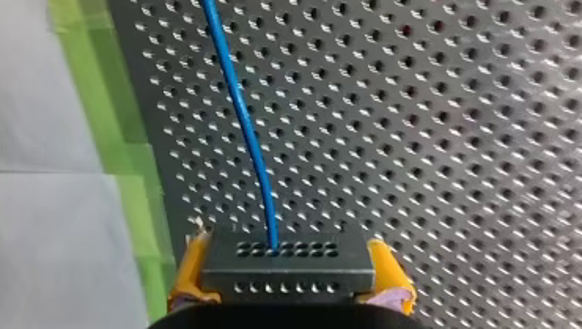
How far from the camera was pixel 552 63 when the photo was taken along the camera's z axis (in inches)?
12.31

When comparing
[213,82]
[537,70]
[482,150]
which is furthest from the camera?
[213,82]

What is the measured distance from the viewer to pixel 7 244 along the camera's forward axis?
0.484m

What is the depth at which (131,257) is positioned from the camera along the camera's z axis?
1.455 feet

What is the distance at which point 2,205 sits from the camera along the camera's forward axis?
1.513ft

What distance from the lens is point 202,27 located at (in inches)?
13.87

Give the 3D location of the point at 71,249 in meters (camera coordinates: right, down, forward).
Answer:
(-0.217, 0.084, 0.463)

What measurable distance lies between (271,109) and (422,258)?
168mm

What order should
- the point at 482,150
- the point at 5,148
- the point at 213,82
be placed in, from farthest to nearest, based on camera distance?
the point at 5,148 → the point at 213,82 → the point at 482,150

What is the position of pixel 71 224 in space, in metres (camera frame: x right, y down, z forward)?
(-0.211, 0.057, 0.449)

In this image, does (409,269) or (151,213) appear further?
(151,213)

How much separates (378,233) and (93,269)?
0.284 metres

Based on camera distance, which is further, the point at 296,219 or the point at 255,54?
the point at 296,219

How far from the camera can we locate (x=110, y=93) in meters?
0.387

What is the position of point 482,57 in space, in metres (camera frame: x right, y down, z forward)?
(0.125, -0.070, 0.319)

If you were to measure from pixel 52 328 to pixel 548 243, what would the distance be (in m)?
0.500

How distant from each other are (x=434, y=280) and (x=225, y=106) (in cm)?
21.8

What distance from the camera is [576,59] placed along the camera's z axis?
30.8cm

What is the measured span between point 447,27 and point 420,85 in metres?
0.040

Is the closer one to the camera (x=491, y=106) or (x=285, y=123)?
(x=491, y=106)

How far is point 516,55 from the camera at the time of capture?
31.5cm

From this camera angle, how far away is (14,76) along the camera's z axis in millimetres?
403

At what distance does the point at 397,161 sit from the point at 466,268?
0.337ft
